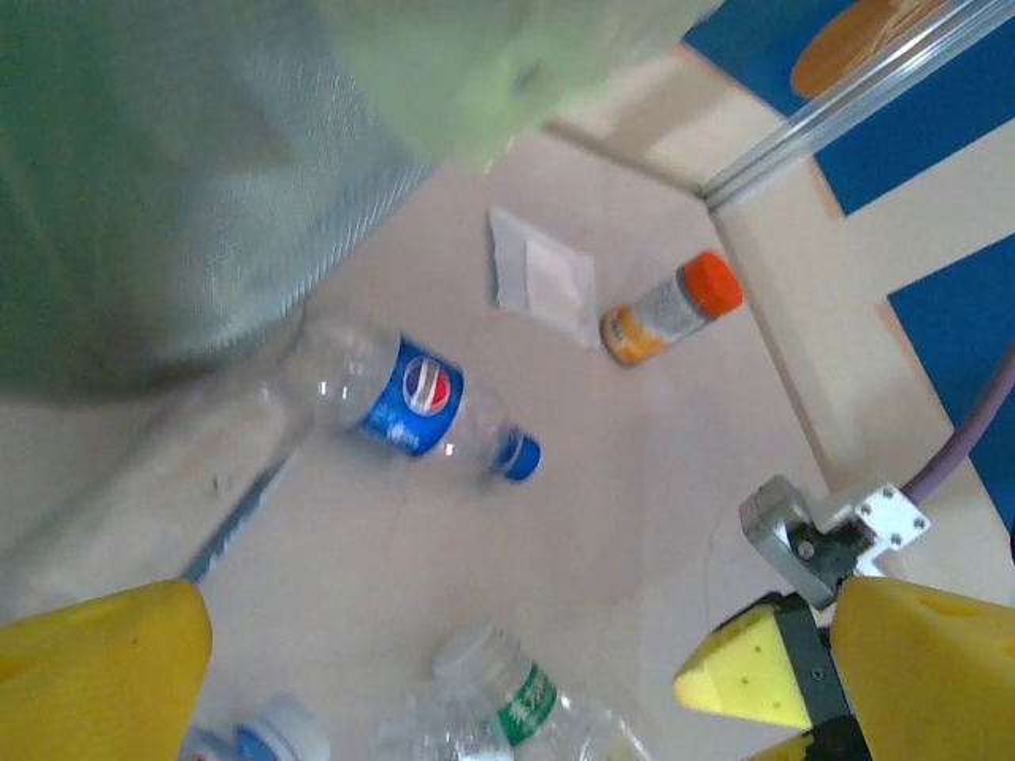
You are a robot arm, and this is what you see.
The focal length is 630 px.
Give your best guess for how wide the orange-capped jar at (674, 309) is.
Approximately 0.045 meters
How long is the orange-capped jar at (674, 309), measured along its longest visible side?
Approximately 0.116 meters
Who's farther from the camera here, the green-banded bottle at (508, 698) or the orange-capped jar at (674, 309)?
The orange-capped jar
